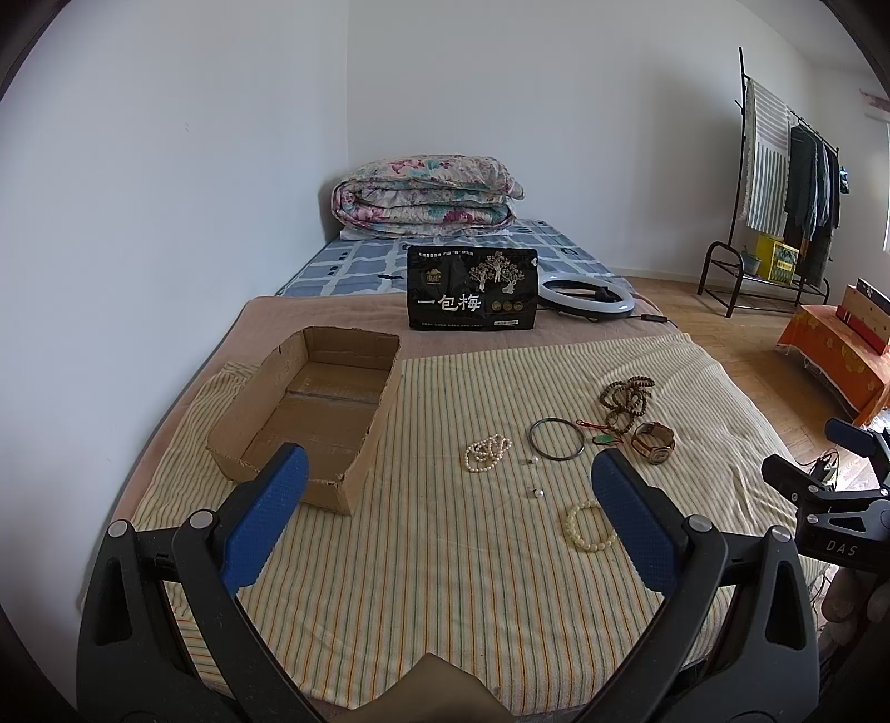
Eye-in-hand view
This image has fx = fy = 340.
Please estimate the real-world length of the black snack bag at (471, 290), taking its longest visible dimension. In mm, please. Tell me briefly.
About 239 mm.
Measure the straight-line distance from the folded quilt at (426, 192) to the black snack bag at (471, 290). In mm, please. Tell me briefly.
Roughly 797 mm.
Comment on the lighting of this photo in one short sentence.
The room is lit by soft daylight, with the scene clearly visible.
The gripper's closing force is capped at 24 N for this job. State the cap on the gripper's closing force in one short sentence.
The closing force is capped at 24 N.
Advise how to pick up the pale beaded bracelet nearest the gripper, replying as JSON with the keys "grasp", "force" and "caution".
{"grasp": "pinch one side of the beaded loop", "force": "gentle", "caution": "avoid catching the cloth beneath or straining the string"}
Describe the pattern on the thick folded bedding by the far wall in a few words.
Colourful floral print
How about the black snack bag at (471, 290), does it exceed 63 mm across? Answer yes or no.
Yes
